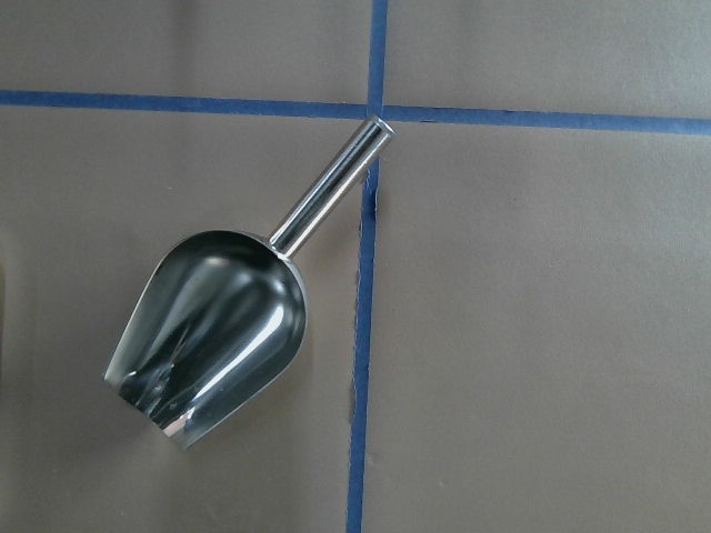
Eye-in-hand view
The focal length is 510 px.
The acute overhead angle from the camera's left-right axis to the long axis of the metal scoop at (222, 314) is 50°.
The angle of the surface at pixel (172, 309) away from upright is 82°.
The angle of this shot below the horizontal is 89°.
